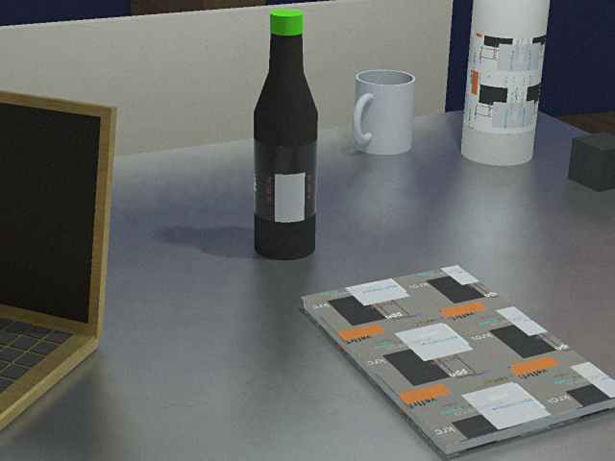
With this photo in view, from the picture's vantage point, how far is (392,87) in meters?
1.217

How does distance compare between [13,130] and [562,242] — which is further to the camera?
[562,242]

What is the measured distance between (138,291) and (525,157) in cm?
54.6

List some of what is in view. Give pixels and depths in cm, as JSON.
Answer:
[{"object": "mug", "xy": [383, 111], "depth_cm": 122.9}]

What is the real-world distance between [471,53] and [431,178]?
0.524 feet

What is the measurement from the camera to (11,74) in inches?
52.93

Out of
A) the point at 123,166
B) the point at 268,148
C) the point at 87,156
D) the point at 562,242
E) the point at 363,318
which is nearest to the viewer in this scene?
the point at 87,156

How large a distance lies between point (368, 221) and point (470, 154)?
239mm

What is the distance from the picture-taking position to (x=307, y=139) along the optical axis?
0.928m

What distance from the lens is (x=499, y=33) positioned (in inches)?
45.70

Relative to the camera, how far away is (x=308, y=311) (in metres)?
0.871

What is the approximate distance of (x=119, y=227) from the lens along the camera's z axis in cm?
103.5

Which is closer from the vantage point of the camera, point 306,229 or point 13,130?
point 13,130

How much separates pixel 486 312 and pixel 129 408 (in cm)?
31.2

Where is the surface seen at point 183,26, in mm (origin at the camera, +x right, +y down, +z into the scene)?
(-175, -288, 1424)

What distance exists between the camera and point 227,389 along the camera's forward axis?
0.761m

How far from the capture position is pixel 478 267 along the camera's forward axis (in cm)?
96.2

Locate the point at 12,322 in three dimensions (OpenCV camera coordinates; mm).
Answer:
(-241, 75, 826)
